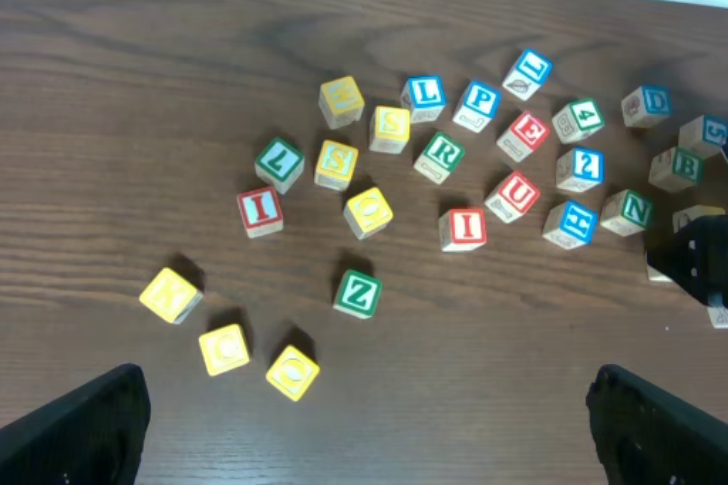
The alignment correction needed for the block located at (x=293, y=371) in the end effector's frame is 52 millimeters to the left and 171 millimeters down.
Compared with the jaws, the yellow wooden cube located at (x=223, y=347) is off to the left.
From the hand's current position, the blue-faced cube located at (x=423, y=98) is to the right.
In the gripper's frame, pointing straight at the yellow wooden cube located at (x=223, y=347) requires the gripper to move down.
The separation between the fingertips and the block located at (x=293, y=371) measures 259 millimeters.
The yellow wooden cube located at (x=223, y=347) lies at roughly 336 millimeters from the camera.
